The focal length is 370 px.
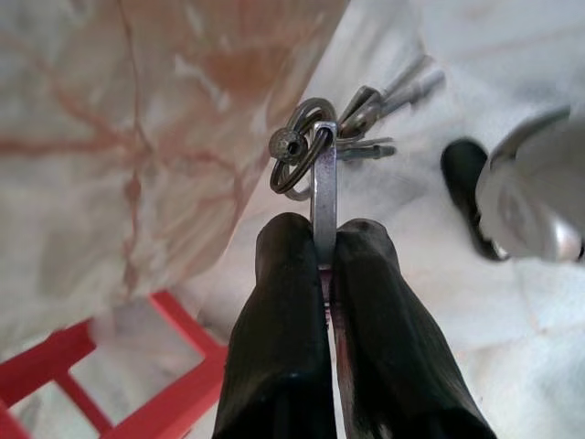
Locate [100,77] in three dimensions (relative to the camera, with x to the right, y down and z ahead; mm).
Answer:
(-108, -77, 204)

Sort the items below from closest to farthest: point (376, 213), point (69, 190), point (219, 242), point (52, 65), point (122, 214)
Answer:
point (52, 65) < point (69, 190) < point (122, 214) < point (219, 242) < point (376, 213)

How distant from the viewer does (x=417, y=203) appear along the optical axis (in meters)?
0.629

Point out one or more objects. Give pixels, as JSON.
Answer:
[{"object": "keys", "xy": [343, 127]}]

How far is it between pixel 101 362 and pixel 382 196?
839 mm

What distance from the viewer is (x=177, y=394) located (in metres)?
0.551

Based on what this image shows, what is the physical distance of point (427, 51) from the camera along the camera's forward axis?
0.601 m

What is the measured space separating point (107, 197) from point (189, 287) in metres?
0.602

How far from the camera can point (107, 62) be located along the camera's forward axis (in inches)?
7.98

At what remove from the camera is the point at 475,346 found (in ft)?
2.040

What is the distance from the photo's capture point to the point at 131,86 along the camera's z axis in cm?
22.4

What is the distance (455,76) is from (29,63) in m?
0.585

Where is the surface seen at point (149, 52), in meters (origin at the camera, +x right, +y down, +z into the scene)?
(-0.088, -0.099, 0.221)

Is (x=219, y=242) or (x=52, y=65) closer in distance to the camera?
(x=52, y=65)

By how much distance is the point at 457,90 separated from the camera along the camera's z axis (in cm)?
59.2

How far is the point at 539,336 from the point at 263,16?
0.619 m

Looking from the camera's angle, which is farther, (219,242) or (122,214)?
(219,242)

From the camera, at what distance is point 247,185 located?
0.432 metres
